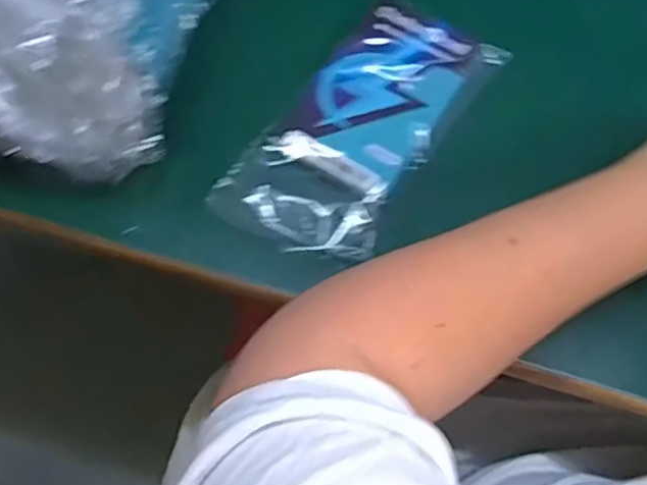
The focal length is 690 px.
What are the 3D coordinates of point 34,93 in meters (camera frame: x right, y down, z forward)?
(-0.144, -0.075, 0.349)

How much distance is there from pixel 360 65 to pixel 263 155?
3.34 inches

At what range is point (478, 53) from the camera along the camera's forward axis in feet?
1.430

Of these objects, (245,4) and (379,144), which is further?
(245,4)

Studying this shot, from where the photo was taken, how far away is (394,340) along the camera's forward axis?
285 millimetres

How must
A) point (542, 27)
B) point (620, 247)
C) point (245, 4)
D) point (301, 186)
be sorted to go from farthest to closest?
point (245, 4) → point (542, 27) → point (301, 186) → point (620, 247)

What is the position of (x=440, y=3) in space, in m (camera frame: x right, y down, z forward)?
(0.079, -0.162, 0.461)

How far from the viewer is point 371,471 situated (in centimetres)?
21.2

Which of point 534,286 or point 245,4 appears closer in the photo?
point 534,286

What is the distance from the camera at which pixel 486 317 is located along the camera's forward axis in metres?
0.295

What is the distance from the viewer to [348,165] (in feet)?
1.310

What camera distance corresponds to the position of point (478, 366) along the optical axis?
0.955 ft

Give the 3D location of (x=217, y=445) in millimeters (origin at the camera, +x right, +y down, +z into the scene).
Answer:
(-36, 70, 238)

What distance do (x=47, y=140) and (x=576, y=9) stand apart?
337 mm

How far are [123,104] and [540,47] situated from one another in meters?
0.266

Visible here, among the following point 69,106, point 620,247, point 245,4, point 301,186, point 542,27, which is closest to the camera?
point 620,247

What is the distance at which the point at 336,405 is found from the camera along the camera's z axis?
241 millimetres

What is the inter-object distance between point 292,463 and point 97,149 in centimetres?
23.5

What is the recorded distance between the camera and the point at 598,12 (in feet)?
1.483

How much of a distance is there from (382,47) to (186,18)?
12.1 centimetres

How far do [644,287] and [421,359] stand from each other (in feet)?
0.589

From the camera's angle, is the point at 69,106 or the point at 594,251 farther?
the point at 69,106

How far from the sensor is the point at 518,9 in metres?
0.447
